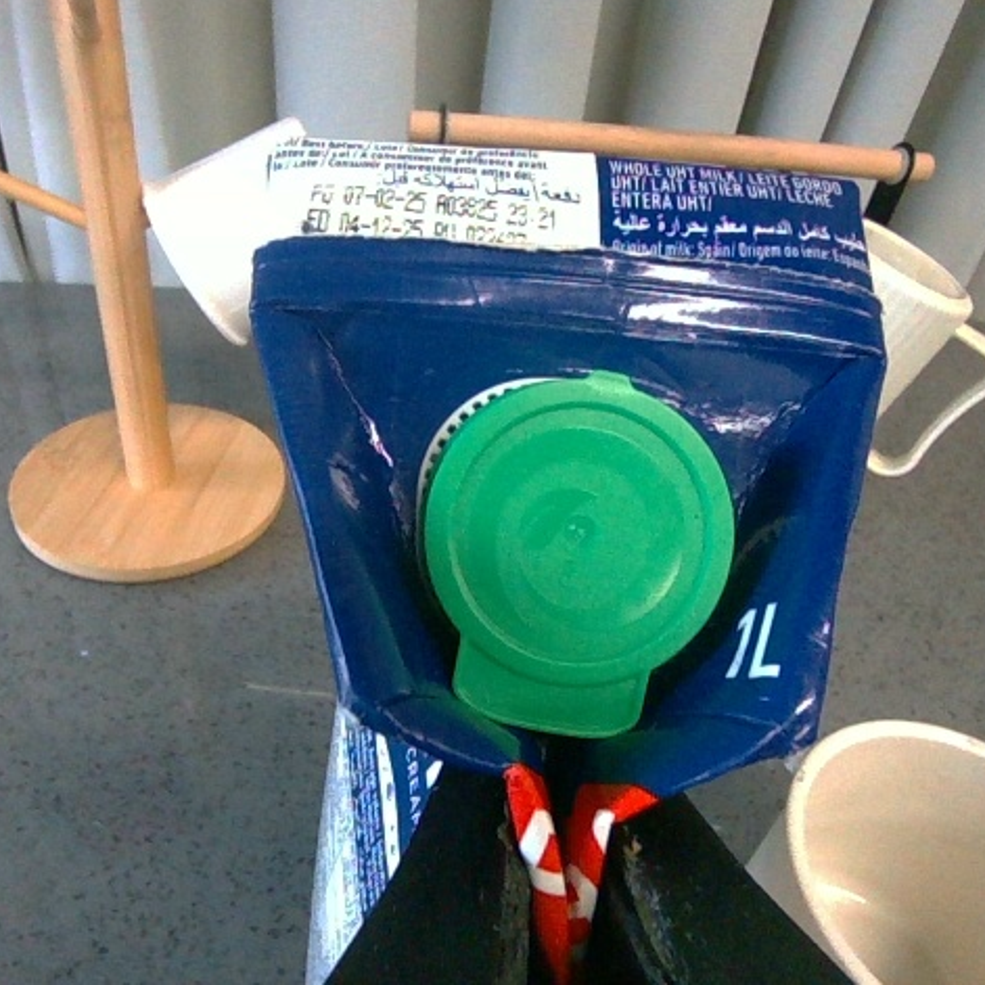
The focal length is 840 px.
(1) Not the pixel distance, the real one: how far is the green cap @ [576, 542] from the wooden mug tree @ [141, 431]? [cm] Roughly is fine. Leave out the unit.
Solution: 34
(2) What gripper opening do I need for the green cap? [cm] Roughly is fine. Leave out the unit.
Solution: 3
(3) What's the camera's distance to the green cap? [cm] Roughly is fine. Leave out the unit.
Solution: 8
